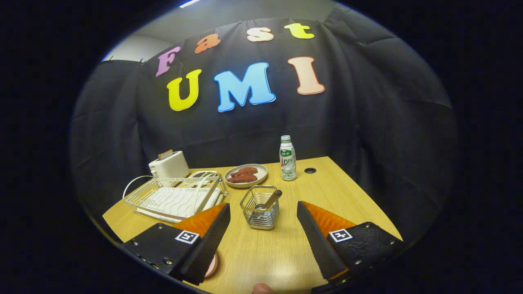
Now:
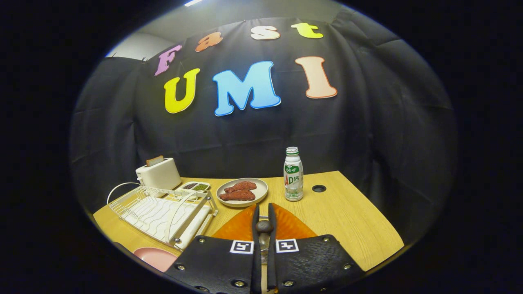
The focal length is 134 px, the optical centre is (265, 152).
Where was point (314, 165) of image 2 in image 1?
[305, 151]
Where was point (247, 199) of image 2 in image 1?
[250, 180]
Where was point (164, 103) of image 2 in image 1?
[168, 102]
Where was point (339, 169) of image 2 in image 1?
[328, 155]
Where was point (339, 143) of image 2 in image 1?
[327, 133]
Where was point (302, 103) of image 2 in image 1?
[294, 98]
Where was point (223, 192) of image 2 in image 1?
[229, 176]
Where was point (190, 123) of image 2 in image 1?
[195, 119]
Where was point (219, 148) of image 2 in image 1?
[223, 140]
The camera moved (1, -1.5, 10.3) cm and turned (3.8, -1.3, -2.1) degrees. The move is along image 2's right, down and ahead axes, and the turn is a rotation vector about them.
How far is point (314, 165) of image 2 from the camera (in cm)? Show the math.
Same point in image 1: (305, 151)
Lens distortion: small
With the camera's turn undone = (305, 151) rotated by (-3.8, 1.3, 2.1) degrees = (308, 161)
Shift in x = 308 - 314 = -6 px, too small to triangulate
Depth ≈ 61.1 cm
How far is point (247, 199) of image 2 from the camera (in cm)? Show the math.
Same point in image 1: (250, 180)
Lens distortion: too large to triangulate
Depth ≈ 42.5 cm
